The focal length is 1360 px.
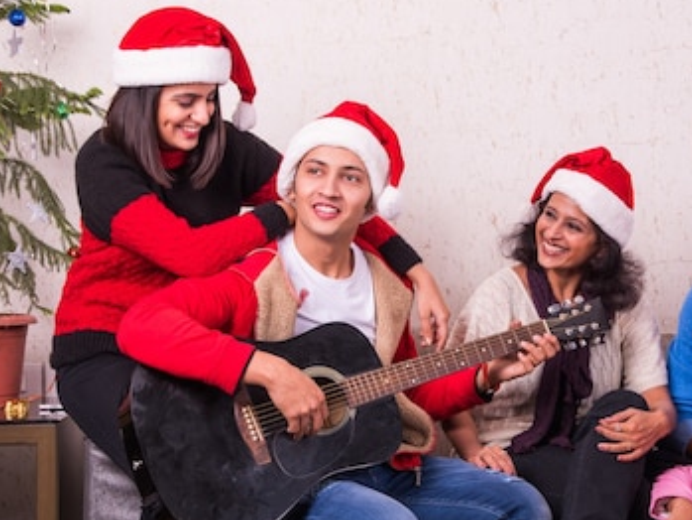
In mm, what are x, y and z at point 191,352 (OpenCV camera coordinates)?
(-248, 148, 2187)

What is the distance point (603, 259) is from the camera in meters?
2.71

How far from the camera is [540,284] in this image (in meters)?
2.69

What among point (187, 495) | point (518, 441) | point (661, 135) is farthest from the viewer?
point (661, 135)

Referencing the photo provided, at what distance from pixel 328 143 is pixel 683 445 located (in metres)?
0.91

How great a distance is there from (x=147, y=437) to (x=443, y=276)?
120 cm

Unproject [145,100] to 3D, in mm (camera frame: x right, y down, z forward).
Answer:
(-364, -290, 2505)

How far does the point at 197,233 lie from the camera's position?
7.87 feet

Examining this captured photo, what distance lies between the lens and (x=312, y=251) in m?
2.46

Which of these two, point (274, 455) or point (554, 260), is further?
point (554, 260)

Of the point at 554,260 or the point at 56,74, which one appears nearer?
the point at 554,260

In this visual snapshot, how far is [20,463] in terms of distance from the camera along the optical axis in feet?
10.6

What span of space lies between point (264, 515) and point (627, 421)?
2.23 feet

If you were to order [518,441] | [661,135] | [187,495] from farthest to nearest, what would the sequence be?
1. [661,135]
2. [518,441]
3. [187,495]

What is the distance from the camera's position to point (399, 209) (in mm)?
2536

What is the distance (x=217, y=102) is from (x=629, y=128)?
1126mm

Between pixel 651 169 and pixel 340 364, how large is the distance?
1.24m

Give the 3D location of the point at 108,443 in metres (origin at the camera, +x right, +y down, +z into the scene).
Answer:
(-0.41, 0.32, 2.38)

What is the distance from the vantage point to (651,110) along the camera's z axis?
323 cm

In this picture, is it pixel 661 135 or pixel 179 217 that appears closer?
pixel 179 217

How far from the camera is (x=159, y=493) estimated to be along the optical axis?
7.22 ft

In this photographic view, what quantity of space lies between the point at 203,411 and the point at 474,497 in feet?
1.66

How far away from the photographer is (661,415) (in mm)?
2473
